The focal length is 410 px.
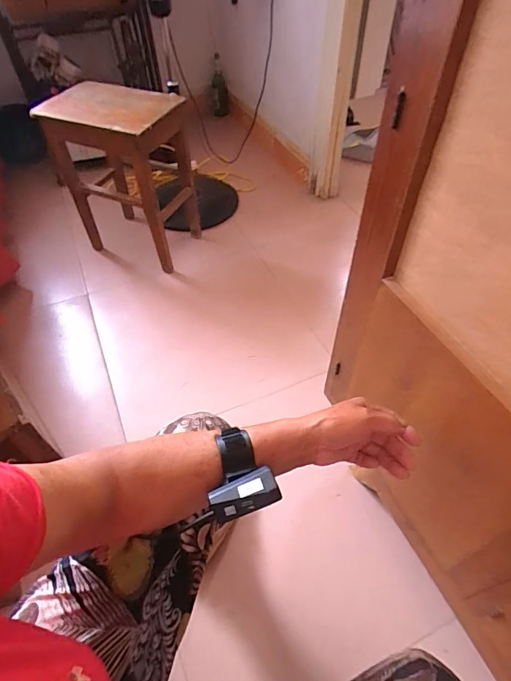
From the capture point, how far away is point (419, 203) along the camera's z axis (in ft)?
1.626

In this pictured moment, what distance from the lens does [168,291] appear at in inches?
53.70

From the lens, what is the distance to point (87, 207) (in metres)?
1.338

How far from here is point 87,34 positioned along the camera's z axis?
1536 mm

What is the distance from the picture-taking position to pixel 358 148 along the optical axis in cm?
189.6

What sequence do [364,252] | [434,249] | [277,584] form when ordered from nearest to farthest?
[434,249] < [364,252] < [277,584]

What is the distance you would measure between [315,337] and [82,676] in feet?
3.215

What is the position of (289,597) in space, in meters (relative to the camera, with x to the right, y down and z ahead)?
(0.067, 0.509, 0.819)

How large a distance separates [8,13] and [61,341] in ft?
3.360

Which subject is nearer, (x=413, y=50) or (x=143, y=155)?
(x=413, y=50)

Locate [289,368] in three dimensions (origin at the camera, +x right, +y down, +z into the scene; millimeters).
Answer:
(95, 78, 1151)

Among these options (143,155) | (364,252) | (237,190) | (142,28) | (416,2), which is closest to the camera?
(416,2)

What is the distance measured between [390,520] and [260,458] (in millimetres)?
583

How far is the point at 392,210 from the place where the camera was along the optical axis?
0.536 metres

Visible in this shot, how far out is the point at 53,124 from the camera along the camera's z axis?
112.2 centimetres

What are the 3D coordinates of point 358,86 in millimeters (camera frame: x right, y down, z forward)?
(372, -920, 1497)

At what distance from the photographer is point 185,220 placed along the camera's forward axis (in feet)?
4.770

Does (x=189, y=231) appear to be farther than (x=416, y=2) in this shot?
Yes

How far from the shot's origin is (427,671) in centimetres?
42.3

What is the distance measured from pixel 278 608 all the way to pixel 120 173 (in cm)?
140.7

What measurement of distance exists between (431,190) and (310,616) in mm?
780

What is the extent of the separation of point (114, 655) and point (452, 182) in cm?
60.3

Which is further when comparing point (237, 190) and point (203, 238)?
point (237, 190)
